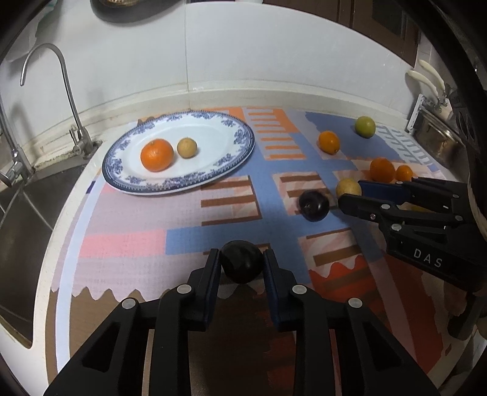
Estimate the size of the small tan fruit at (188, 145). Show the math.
Physical span ~ 2.4 cm
Edge pixels: (180, 155), (194, 140)
Span in pixels = sqrt((194 - 180)**2 + (155 - 140)**2) = 21 px
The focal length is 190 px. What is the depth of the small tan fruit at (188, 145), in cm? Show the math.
Depth = focal length * physical span / span in pixels = 190 * 2.4 / 21 = 21.7 cm
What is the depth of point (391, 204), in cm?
10.6
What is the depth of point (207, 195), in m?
0.184
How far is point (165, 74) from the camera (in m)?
0.285
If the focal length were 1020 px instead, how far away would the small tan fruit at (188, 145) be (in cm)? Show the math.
Depth = focal length * physical span / span in pixels = 1020 * 2.4 / 21 = 116.6 cm
